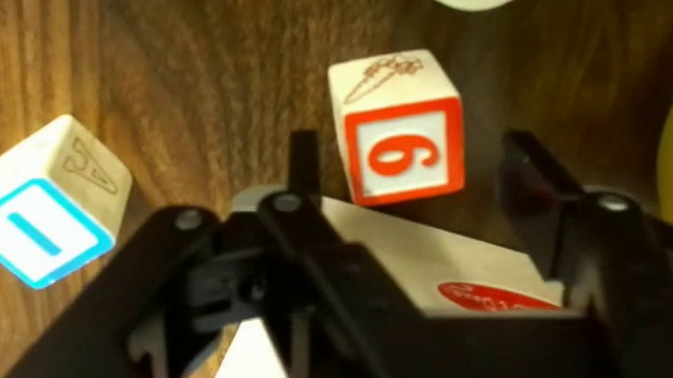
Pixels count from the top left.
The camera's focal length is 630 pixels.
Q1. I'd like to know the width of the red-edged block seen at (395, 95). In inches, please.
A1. 1.2 inches or so.

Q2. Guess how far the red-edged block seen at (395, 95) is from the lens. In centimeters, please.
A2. It's 16.1 centimeters away.

